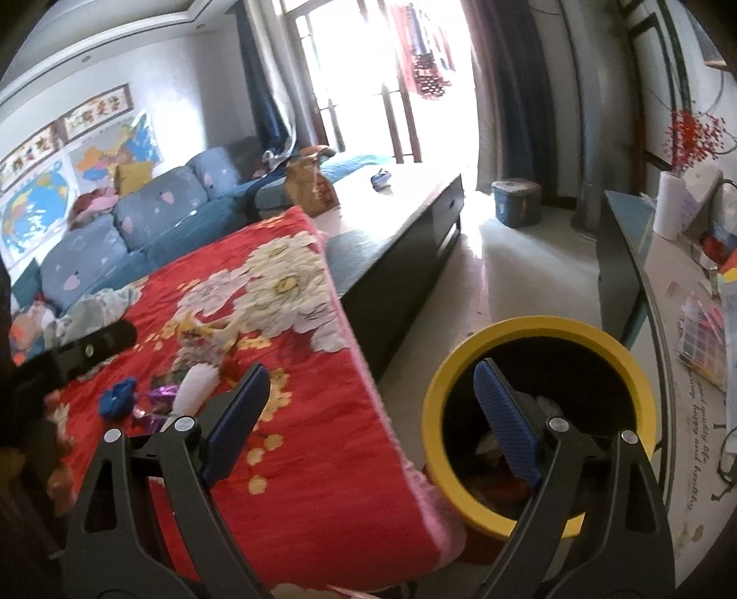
The direct distance between the yellow-rimmed bin @ <539, 327> and the blue sofa @ <152, 221> works out to 2.8 m.
The actual distance between the blanket @ <300, 415> and the blue bucket @ <516, 203> is close to 1.7 m.
From where the picture was taken, the blue bucket @ <516, 203> is about 1.5 m away.
As the crow flies, the dark low table @ <406, 240> to the surface at <379, 392> is 0.5 m.
